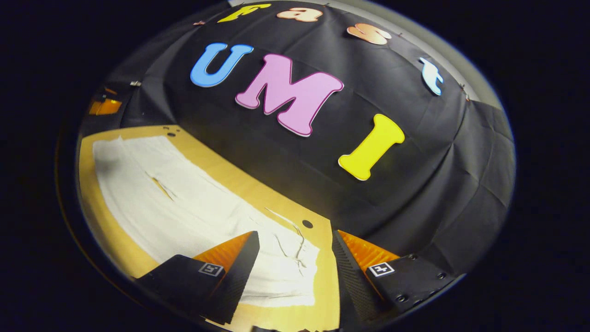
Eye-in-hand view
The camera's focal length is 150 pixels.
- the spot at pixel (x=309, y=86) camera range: 18in
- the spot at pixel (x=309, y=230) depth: 21in
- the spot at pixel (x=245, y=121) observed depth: 21in
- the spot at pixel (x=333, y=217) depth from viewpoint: 28in
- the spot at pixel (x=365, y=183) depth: 24in
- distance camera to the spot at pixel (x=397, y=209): 24in
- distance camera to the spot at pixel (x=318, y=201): 26in
